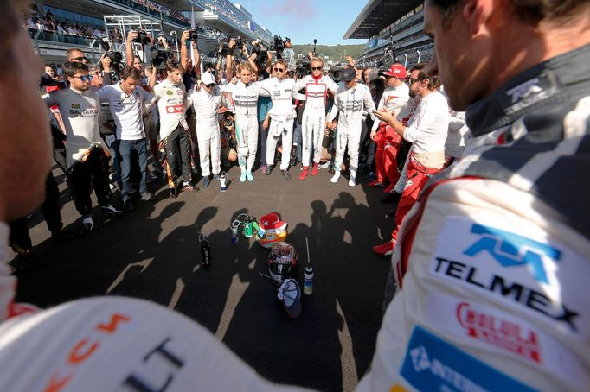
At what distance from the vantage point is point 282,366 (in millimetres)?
2264

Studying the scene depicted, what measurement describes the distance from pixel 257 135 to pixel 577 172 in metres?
6.05

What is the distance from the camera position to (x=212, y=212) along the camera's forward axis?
189 inches

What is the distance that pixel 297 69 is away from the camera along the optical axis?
7422 millimetres

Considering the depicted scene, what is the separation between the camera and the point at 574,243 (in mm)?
410

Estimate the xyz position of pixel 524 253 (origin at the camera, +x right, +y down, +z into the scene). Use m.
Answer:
(0.34, 0.09, 0.44)

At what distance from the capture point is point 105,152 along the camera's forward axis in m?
4.27

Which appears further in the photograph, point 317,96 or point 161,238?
point 317,96

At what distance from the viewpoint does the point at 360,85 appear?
5680 millimetres

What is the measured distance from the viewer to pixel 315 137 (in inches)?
251

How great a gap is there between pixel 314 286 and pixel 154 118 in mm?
5460

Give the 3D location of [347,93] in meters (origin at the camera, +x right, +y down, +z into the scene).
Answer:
(1.01, -1.98, 5.64)

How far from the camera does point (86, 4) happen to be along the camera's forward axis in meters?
24.9

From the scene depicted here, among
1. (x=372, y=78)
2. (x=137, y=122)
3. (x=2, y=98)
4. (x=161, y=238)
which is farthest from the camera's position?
(x=372, y=78)

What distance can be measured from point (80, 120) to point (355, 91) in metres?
4.49

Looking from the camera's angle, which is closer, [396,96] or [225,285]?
[225,285]

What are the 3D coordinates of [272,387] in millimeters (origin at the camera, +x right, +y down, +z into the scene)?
(-33, 276, 420)

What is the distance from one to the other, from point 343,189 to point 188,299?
12.3 feet

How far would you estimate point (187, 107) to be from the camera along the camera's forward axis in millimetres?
5512

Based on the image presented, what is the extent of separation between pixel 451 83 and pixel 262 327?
2442 mm

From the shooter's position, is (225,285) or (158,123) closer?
(225,285)

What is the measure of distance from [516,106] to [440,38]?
1.07ft

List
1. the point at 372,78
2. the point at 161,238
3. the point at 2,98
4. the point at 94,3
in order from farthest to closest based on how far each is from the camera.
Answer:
1. the point at 94,3
2. the point at 372,78
3. the point at 161,238
4. the point at 2,98
